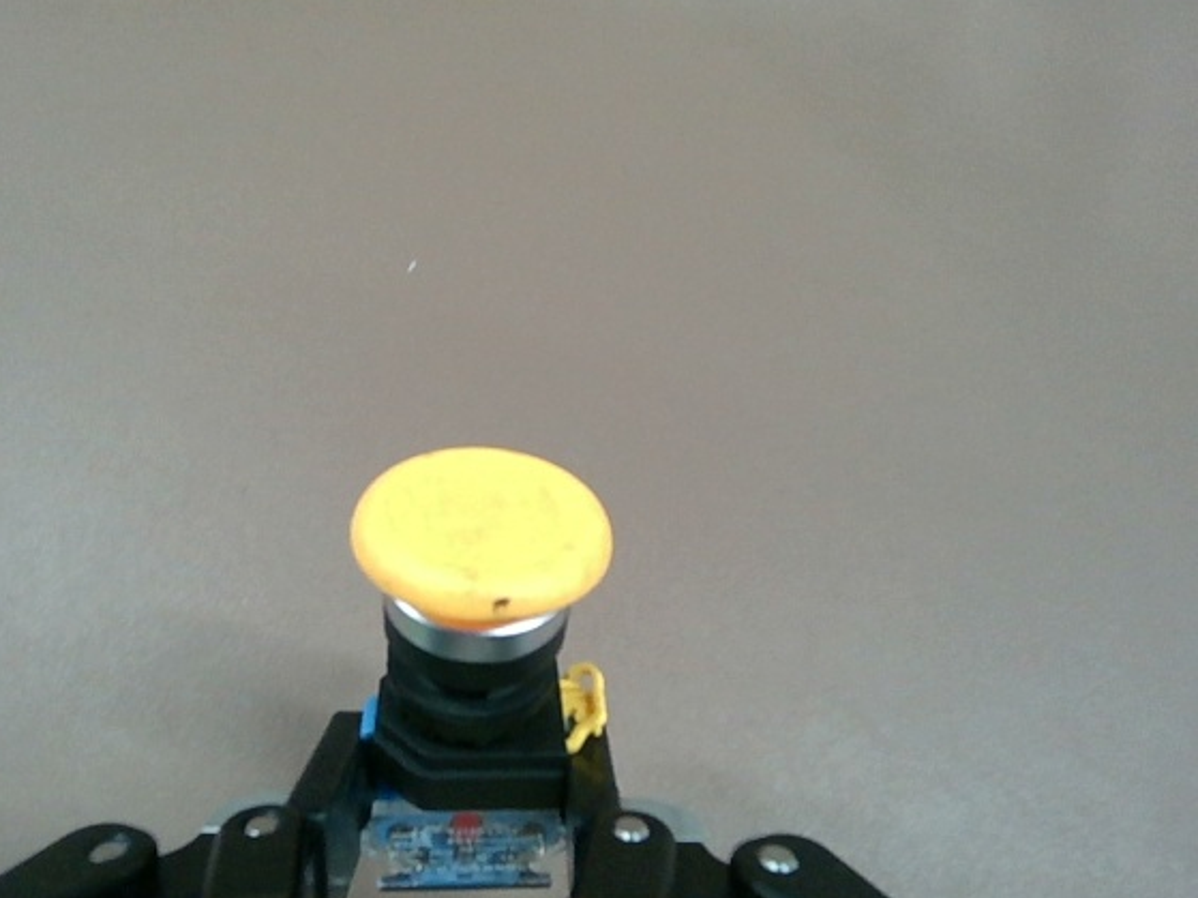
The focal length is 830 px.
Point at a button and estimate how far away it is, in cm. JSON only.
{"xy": [481, 536], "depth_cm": 11.7}
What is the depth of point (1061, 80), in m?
0.359
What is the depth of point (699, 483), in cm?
27.4
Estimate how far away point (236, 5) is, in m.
0.369
